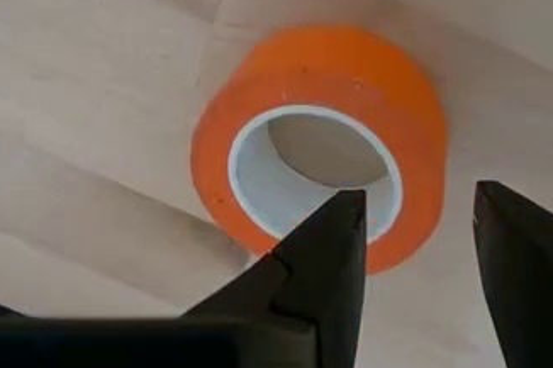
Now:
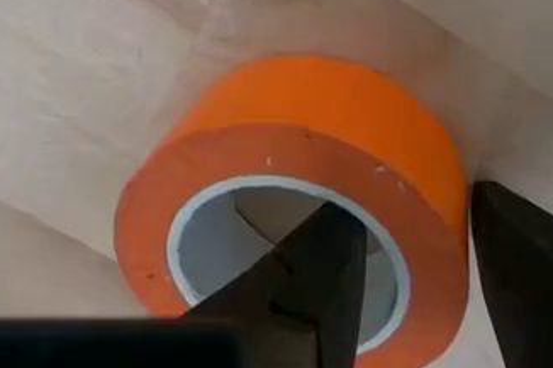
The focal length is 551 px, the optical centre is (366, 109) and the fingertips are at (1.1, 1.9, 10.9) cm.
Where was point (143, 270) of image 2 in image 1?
[214, 196]
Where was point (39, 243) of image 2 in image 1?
[125, 202]
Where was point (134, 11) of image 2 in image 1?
[170, 13]
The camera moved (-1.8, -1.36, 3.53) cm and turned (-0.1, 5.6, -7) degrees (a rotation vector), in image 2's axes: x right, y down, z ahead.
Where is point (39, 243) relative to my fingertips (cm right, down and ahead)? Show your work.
In image 1: (125, 202)
Lens distortion: small
Without the rotation = (125, 202) rotated by (0.1, -5.6, 7) degrees = (48, 171)
Shift in y = 171 - 243 = -72 px
Pixels from centre = 171 - 109 = 62 px
Depth = (focal length * move down - pixels from centre * move ahead) / shift = (551 * (-1.36) - 62 * 3.53) / (-72) = (-749.36 - 218.86) / (-72) = -968.22 / (-72) = 13.4 cm
Right of the camera = (x - centre x) * depth / focal length = (39 - 366) * 13.4 / 551 = -8.0 cm
Down from the camera = (y - centre y) * depth / focal length = (243 - 109) * 13.4 / 551 = 3.3 cm
Offset = (right, down, depth) - fingertips = (-8.0, 3.3, 13.4) - (1.1, 1.9, 10.9) = (-9.1, 1.4, 2.5) cm
Between the fingers? no
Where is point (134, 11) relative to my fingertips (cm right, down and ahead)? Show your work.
In image 1: (170, 13)
Lens distortion: small
Without the rotation = (170, 13) rotated by (0.1, -5.6, 7) degrees = (121, -19)
Shift in y = -19 - 11 = -30 px
Pixels from centre = -19 - 109 = -128 px
Depth = (focal length * move down - pixels from centre * move ahead) / shift = (551 * (-1.36) - (-128) * 3.53) / (-30) = (-749.36 - (-451.84)) / (-30) = -297.52 / (-30) = 9.9 cm
Right of the camera = (x - centre x) * depth / focal length = (134 - 366) * 9.9 / 551 = -4.2 cm
Down from the camera = (y - centre y) * depth / focal length = (11 - 109) * 9.9 / 551 = -1.8 cm
Offset = (right, down, depth) - fingertips = (-4.2, -1.8, 9.9) - (1.1, 1.9, 10.9) = (-5.3, -3.7, -1.0) cm
Between the fingers? no
